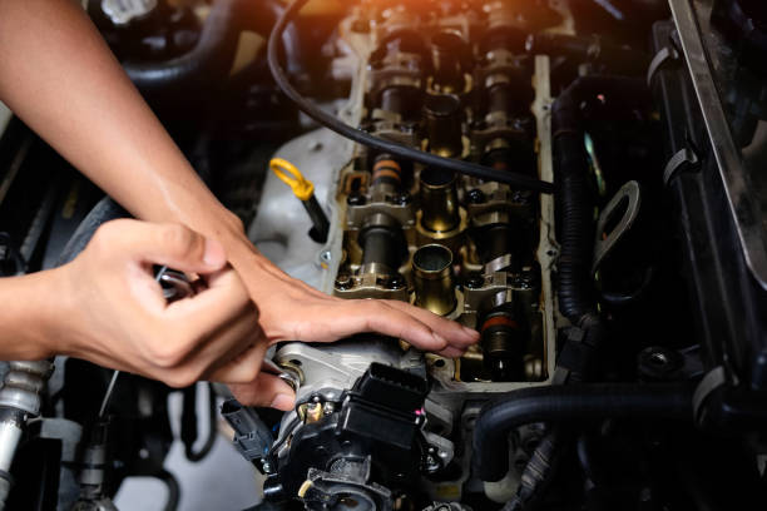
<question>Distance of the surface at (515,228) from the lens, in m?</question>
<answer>Roughly 1.174 meters.</answer>
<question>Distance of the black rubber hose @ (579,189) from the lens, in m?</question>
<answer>Roughly 1.107 meters.</answer>
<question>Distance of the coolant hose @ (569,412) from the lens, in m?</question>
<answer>Roughly 0.857 meters.</answer>
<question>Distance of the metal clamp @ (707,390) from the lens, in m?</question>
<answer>Roughly 0.826 meters.</answer>
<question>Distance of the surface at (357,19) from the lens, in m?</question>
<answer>Roughly 1.477 meters.</answer>
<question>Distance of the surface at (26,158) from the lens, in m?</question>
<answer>Roughly 1.301 meters.</answer>
